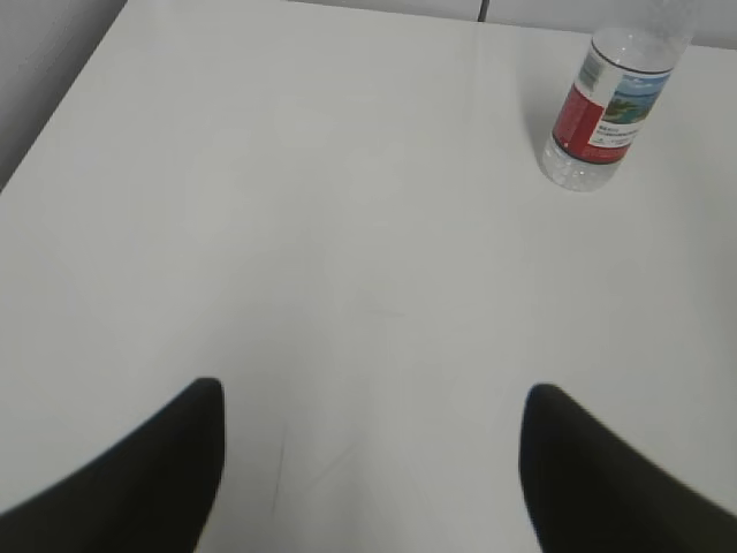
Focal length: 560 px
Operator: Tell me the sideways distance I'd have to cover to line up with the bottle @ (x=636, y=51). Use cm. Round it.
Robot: right by 18 cm
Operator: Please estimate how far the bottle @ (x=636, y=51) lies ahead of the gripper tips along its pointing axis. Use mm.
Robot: roughly 324 mm
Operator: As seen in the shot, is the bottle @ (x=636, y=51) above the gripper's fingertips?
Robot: yes
